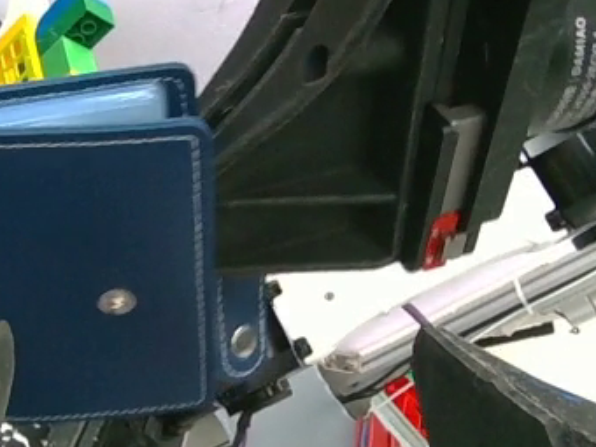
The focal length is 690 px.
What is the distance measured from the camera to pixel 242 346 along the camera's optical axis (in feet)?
0.679

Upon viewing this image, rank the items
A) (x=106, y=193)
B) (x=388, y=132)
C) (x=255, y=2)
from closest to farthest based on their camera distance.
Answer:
(x=106, y=193) → (x=388, y=132) → (x=255, y=2)

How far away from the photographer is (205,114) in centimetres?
17.9

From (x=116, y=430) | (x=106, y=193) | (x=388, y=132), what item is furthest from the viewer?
(x=116, y=430)

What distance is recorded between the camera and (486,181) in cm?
17.7

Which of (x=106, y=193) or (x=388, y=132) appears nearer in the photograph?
(x=106, y=193)

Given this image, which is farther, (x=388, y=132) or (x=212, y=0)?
(x=212, y=0)

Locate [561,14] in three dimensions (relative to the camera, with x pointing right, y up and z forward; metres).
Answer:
(0.055, 0.043, 0.152)

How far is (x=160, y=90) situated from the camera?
0.166m

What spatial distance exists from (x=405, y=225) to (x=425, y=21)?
5.7 centimetres

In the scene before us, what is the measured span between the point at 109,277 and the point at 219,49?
0.553 metres

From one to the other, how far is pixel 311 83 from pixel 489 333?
0.701 metres

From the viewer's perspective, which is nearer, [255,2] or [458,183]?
[458,183]

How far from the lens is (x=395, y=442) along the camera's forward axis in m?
0.854

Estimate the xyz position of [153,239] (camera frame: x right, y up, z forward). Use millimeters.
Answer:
(-35, -4, 162)

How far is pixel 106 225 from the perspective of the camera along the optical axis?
15.8 centimetres

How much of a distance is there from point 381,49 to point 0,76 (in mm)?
520

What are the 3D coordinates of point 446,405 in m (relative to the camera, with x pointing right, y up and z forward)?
(0.028, -0.034, 0.131)

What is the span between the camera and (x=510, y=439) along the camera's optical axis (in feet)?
0.341

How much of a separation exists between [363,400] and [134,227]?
74.8 centimetres

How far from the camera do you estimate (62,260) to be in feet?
0.530

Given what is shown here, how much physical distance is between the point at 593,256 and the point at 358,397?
31.5cm

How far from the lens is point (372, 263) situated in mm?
197
